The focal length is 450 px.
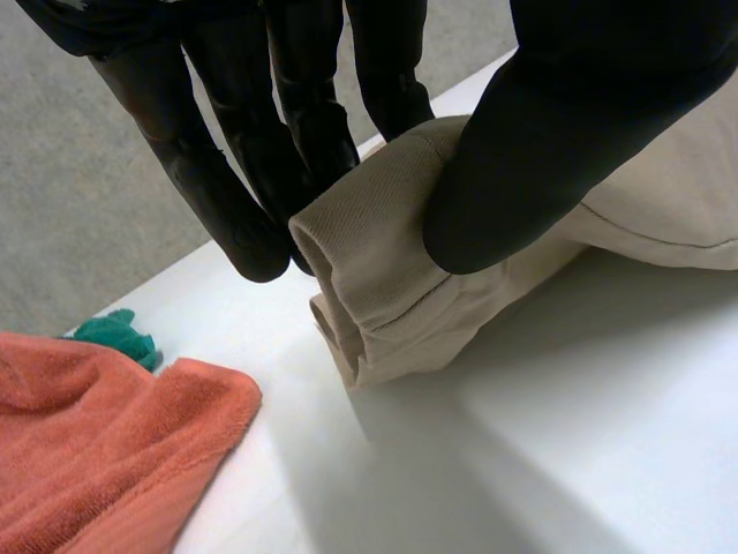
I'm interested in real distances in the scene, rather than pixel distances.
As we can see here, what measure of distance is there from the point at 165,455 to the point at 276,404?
68mm

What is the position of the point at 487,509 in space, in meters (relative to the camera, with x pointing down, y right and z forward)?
(0.082, 0.042, 0.161)

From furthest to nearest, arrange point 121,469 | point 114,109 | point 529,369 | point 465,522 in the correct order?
point 114,109
point 121,469
point 529,369
point 465,522

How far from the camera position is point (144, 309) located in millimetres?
573

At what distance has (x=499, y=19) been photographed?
2.609ft

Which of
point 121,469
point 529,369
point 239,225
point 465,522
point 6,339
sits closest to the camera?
point 239,225

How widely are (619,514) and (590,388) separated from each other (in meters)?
0.050

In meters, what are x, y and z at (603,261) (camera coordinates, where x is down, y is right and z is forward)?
(-0.010, 0.121, 0.234)

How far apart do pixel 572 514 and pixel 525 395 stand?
0.174ft

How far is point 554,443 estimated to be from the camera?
167 millimetres

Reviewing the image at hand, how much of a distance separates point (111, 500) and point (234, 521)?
76mm

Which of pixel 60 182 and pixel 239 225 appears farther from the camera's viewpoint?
pixel 60 182

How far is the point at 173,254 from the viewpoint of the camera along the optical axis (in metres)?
0.680

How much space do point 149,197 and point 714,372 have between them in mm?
672

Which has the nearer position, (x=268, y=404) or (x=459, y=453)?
(x=459, y=453)

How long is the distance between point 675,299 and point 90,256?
69.0 cm

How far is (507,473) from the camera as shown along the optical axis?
0.548ft

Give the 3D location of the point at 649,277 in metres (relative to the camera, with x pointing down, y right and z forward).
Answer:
(-0.002, 0.131, 0.211)

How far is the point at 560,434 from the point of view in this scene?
0.554 feet

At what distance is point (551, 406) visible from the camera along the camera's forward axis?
0.591ft

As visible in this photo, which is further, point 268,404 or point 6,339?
point 6,339

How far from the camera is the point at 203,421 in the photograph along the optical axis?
0.282 metres

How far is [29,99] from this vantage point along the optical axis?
0.556 meters
